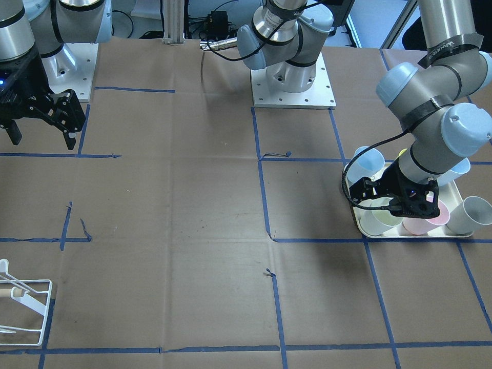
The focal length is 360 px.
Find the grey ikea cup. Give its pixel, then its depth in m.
(469, 216), 0.855 m
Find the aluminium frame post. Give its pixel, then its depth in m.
(173, 9), 1.085 m
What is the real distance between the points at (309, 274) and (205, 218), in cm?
27.8
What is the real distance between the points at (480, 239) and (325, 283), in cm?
43.7
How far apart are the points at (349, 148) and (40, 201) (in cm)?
84.2
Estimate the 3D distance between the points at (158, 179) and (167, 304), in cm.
32.1
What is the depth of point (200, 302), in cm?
78.5
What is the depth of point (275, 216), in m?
0.90
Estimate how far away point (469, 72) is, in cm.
62.8
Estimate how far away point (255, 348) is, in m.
0.74
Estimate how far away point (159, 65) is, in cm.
114.9
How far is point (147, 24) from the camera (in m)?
2.28
